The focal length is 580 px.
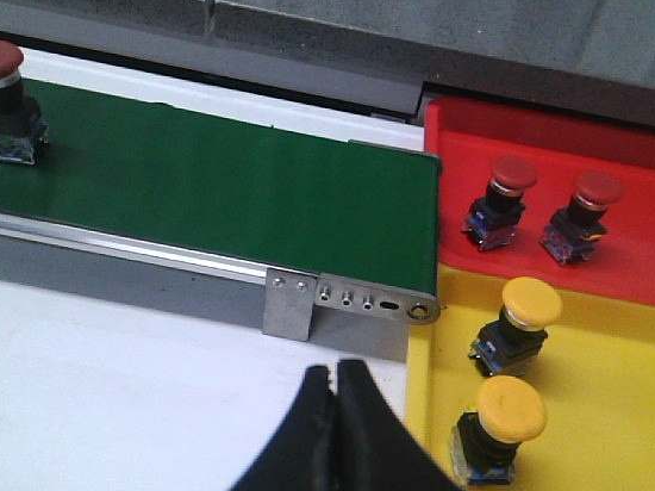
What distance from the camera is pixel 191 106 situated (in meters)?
0.61

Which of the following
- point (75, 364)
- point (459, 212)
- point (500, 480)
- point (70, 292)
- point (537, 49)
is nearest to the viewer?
point (500, 480)

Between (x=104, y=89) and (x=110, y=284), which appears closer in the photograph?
(x=110, y=284)

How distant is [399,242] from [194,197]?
14.5 cm

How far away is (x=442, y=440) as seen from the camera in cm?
37.5

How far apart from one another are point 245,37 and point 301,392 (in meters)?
0.55

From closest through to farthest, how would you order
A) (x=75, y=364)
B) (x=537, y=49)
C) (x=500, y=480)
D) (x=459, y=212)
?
(x=500, y=480), (x=75, y=364), (x=459, y=212), (x=537, y=49)

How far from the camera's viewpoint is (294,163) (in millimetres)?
448

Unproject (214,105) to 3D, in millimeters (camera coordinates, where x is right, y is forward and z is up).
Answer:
(-118, 618, 147)

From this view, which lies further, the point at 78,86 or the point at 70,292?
the point at 78,86

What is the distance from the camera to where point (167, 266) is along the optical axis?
38.3 cm

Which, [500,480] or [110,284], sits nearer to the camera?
[500,480]

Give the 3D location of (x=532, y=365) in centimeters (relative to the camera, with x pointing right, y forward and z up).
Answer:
(14.8, 42.2, -8.6)

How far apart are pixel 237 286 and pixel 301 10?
0.30m

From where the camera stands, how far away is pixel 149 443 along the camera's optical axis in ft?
1.16

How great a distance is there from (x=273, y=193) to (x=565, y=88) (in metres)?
0.33

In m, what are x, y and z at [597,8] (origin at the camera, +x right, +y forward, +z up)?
(0.315, 0.689, 0.276)

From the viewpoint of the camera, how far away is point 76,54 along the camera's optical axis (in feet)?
2.15

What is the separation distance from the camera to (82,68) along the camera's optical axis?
636mm

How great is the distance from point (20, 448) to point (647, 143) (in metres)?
0.61

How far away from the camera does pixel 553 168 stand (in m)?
0.60

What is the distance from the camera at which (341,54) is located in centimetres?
59.0

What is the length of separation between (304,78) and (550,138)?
0.878 ft
